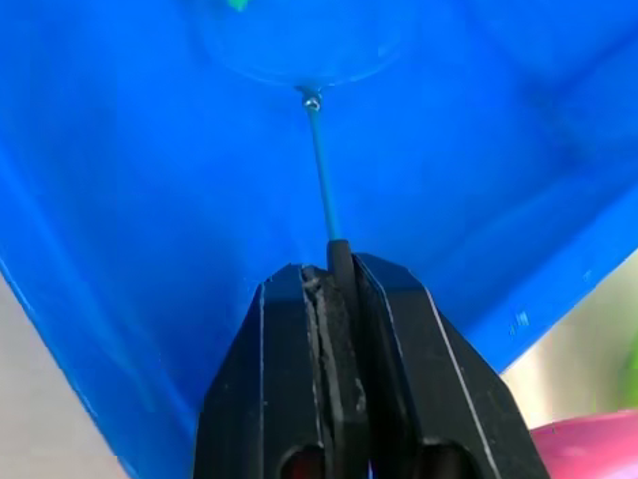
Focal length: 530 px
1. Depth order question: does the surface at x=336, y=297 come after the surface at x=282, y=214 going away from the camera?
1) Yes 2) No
2) No
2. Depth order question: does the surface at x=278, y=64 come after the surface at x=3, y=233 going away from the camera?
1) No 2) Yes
2) Yes
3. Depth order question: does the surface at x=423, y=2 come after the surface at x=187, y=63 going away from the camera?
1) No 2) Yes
2) Yes
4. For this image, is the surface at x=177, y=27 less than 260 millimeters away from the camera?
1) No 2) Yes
2) Yes
